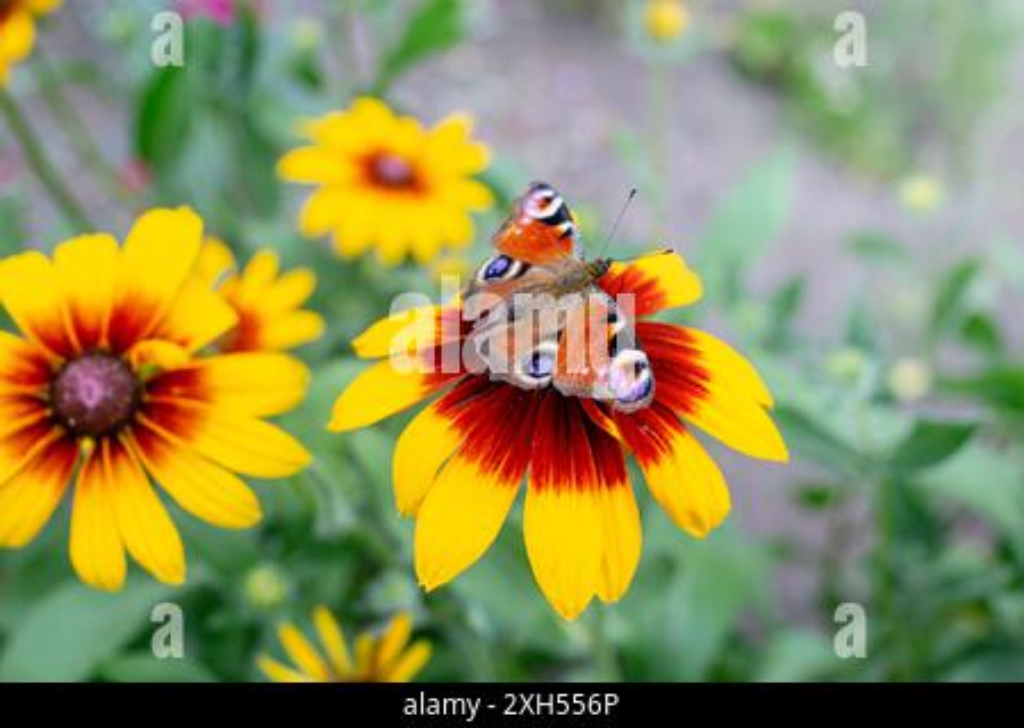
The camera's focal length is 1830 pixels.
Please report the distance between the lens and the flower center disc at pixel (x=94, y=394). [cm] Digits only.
43

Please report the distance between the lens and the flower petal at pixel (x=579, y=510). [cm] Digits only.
39

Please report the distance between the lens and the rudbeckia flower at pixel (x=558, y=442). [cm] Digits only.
40

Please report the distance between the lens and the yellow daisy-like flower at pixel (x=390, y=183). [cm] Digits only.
58

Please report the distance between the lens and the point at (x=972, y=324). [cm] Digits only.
65

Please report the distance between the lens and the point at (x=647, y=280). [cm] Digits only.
43

